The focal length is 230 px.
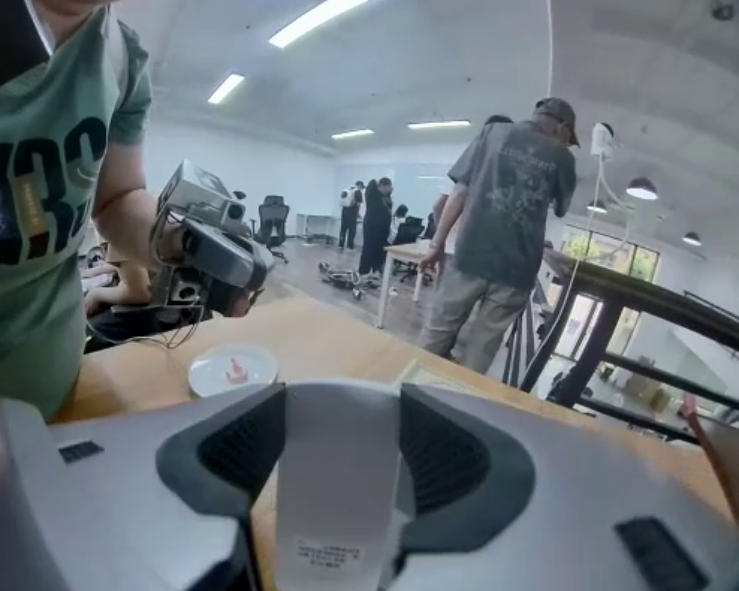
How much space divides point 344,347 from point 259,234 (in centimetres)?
353.5

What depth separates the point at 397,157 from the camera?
5050mm

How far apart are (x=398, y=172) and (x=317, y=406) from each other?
599.9 cm

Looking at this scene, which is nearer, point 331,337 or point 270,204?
point 331,337

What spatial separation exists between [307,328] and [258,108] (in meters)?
5.866

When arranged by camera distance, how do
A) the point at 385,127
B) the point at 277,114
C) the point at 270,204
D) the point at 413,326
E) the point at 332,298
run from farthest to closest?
the point at 385,127
the point at 277,114
the point at 270,204
the point at 332,298
the point at 413,326

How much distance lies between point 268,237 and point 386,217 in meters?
1.899

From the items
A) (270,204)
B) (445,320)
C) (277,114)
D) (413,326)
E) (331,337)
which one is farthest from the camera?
(277,114)

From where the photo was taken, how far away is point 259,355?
0.393 metres

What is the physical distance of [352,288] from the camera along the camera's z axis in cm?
291.3

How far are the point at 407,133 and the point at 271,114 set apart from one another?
3.346 metres

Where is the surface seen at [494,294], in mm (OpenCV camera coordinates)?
(533, -1, 908)

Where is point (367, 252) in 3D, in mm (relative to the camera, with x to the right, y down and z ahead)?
(-28, -630, 3221)

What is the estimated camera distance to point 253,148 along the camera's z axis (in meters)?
4.063

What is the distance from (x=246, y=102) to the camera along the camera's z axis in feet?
11.421

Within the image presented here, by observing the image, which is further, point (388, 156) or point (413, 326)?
point (388, 156)

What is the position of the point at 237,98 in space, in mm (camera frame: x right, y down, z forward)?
(-2749, -4205, 3257)

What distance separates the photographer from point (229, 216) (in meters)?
0.220

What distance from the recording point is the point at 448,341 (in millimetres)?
1139

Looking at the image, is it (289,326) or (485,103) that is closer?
(289,326)

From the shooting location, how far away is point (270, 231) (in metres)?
3.287

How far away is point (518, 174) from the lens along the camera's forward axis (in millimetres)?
708

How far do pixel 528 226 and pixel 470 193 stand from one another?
26.5cm
